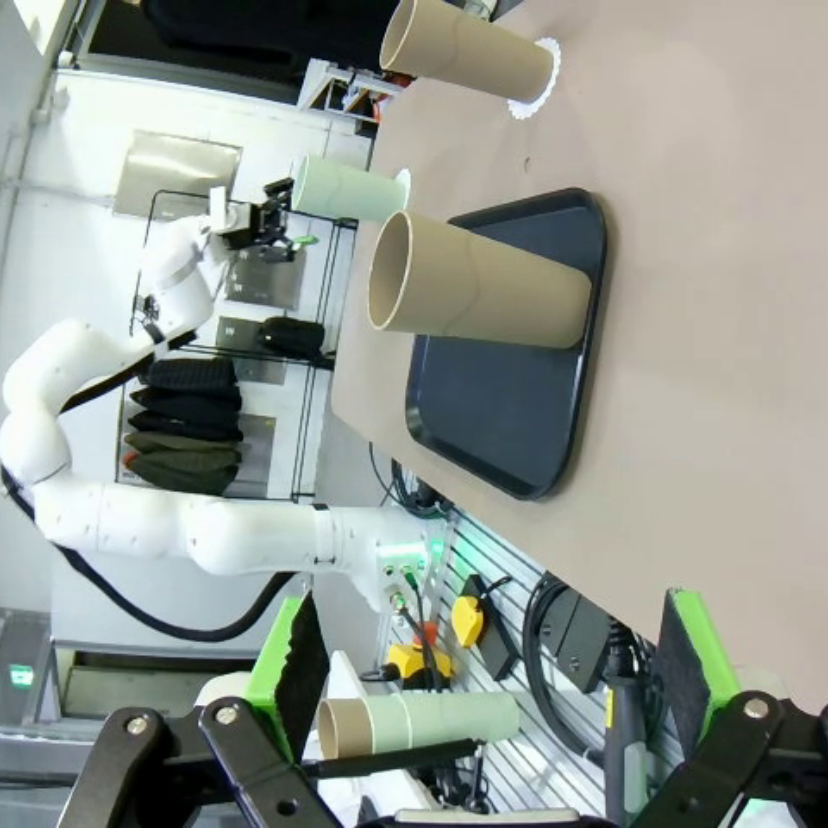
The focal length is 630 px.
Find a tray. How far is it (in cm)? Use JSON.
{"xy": [494, 406], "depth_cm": 59.7}
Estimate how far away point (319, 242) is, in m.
4.094
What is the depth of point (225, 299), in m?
3.905
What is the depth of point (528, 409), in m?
0.543
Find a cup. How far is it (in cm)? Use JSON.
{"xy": [444, 280], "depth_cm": 40.2}
